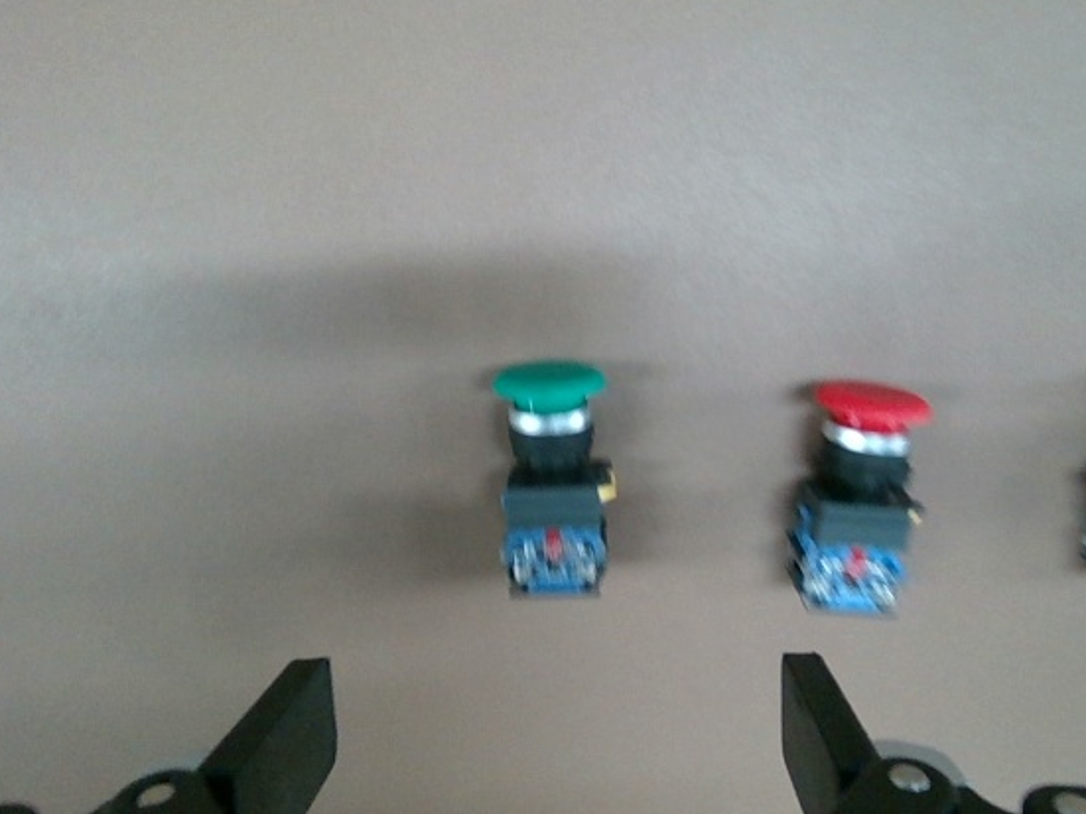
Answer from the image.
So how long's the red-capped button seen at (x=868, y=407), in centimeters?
3.6 centimeters.
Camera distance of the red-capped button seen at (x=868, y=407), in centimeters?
25.0 centimeters.
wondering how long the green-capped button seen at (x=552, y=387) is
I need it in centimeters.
3.6 centimeters.
